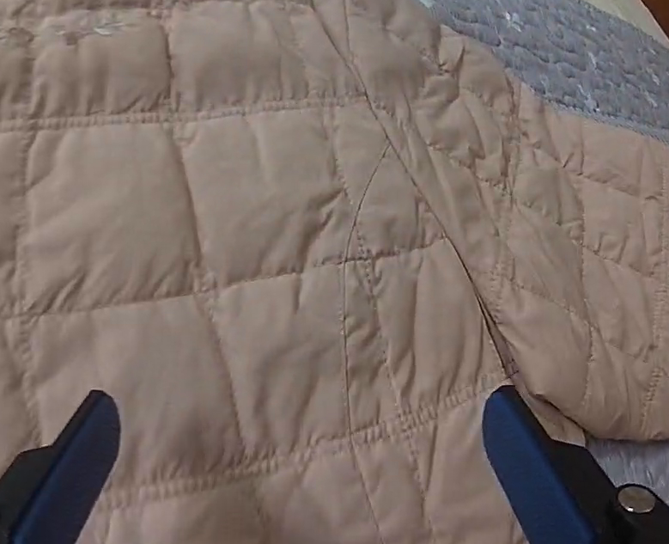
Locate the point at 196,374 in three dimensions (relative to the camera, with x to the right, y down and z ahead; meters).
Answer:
(-0.040, 0.030, 0.149)

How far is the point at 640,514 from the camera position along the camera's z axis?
0.07m

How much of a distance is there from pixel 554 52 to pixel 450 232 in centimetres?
24.7

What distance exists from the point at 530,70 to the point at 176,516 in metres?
0.33

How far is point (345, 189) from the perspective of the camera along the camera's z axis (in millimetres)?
198

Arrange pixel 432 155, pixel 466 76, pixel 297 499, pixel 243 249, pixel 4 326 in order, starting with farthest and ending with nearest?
pixel 466 76 > pixel 432 155 > pixel 243 249 > pixel 297 499 > pixel 4 326

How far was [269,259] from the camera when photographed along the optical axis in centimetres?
17.5

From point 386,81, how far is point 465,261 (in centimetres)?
8.9

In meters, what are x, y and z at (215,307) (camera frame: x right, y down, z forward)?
(-0.037, 0.011, 0.160)

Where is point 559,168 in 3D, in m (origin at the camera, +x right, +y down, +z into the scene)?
(0.117, -0.052, 0.251)

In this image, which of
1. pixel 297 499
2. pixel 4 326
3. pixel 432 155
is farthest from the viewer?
pixel 432 155

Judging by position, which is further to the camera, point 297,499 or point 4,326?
point 297,499

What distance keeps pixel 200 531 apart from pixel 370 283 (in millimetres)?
102

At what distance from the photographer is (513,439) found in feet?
0.33

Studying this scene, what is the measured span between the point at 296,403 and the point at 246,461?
25mm

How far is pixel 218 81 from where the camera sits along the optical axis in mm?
193

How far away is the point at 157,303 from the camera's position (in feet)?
0.50

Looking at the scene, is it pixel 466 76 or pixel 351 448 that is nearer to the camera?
pixel 351 448

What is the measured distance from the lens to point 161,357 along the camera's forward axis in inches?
5.75

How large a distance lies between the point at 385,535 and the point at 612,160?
0.781 ft

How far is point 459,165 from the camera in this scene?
0.22 metres

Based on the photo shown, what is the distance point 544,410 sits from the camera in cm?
18.7
